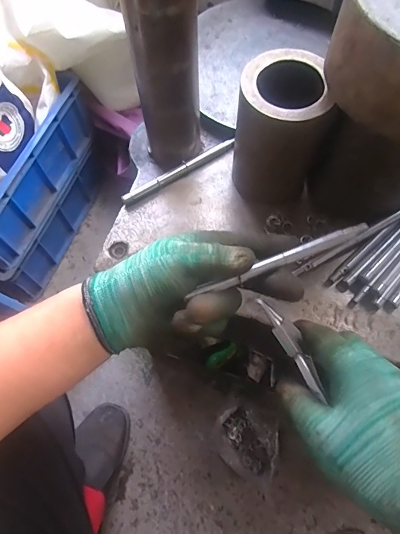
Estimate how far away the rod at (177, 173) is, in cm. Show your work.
Edge pixels: (122, 203), (234, 140)
Physical size ≈ 15.6 cm
Apparent size = sqrt((234 - 122)^2 + (203 - 140)^2) = 129 px
Focal length ≈ 370 px
Depth = focal length * physical size / apparent size = 370 * 15.6 / 129 = 44.7 cm
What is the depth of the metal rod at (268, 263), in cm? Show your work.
Edge pixels: (186, 300), (367, 226)
Physical size ≈ 16.0 cm
Apparent size = sqrt((367 - 186)^2 + (300 - 226)^2) = 196 px
Depth = focal length * physical size / apparent size = 370 * 16.0 / 196 = 30.2 cm
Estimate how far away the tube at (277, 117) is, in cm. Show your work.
Edge pixels: (291, 48), (277, 204)
Physical size ≈ 16.5 cm
Apparent size = sqrt((291 - 277)^2 + (204 - 48)^2) = 157 px
Depth = focal length * physical size / apparent size = 370 * 16.5 / 157 = 38.9 cm
